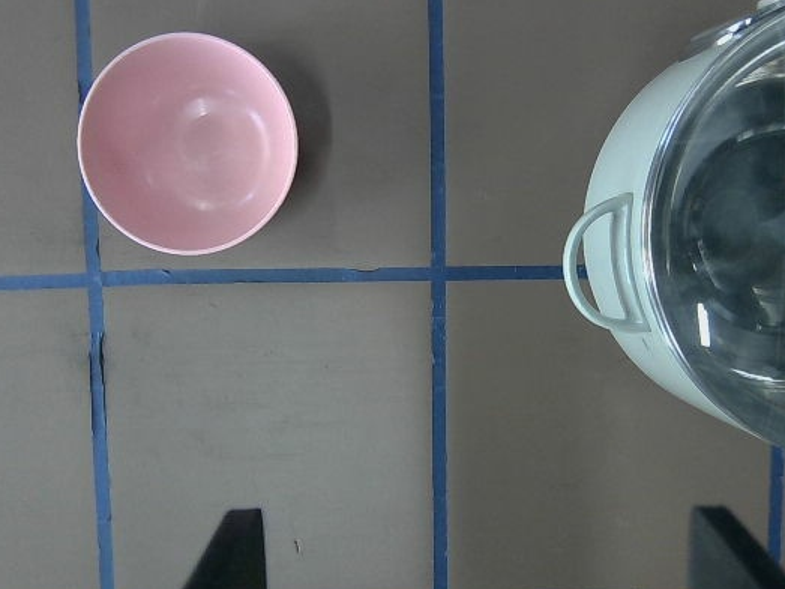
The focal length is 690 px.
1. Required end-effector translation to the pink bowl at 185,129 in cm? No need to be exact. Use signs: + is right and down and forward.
(-17, -12, 32)
